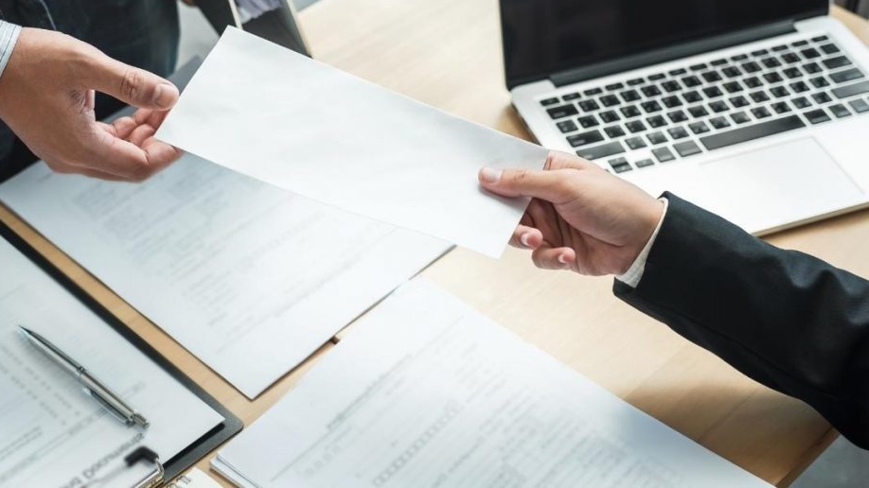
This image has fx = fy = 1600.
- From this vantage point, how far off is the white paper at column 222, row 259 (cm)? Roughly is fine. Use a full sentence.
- The camera sees the white paper at column 222, row 259 at a depth of 109 centimetres.
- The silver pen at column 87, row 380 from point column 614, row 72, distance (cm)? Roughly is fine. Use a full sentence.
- The distance of the silver pen at column 87, row 380 from point column 614, row 72 is about 44 centimetres.
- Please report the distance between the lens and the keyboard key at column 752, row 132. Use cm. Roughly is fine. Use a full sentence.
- The distance from the camera to the keyboard key at column 752, row 132 is 112 centimetres.
